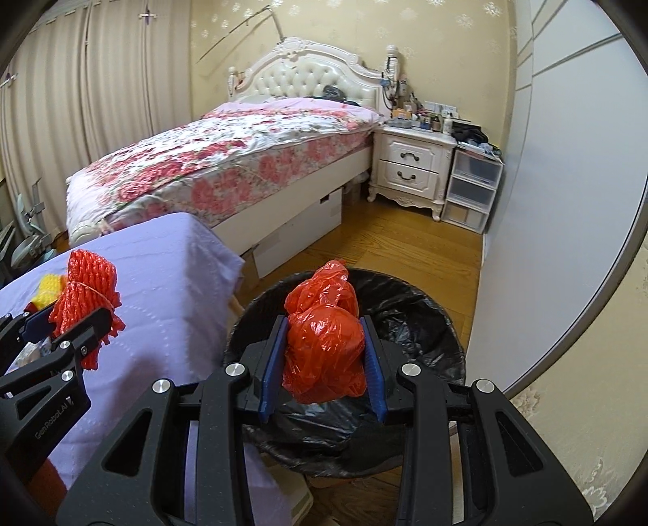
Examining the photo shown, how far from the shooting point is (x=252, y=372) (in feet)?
0.258

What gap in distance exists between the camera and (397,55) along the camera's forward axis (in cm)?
133.8

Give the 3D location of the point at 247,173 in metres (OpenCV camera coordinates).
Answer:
(-0.262, -0.296, 0.780)

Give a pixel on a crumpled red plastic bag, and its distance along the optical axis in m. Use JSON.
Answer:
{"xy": [324, 347], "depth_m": 0.096}

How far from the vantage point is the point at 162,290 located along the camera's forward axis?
220mm

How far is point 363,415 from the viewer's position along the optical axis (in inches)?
10.31

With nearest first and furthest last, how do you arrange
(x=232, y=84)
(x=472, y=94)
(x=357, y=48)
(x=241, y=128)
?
(x=241, y=128) < (x=472, y=94) < (x=357, y=48) < (x=232, y=84)

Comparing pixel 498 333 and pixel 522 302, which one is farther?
pixel 498 333

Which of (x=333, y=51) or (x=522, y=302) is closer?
(x=522, y=302)

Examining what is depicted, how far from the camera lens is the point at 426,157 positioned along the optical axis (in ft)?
4.459

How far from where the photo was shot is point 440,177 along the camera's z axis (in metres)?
1.384

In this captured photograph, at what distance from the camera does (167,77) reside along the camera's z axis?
184.6 cm

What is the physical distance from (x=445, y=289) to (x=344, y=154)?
87.7 centimetres

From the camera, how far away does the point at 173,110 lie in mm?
2159

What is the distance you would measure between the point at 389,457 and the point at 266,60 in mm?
2774

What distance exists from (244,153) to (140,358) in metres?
0.748

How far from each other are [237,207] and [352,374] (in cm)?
80.3

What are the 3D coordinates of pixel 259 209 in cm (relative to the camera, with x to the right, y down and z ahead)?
(-24.6, -19.5, 90.4)
